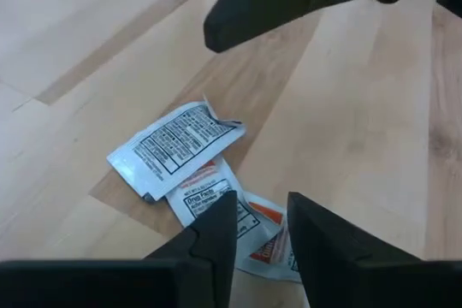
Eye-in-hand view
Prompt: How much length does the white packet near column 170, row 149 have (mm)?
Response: 50

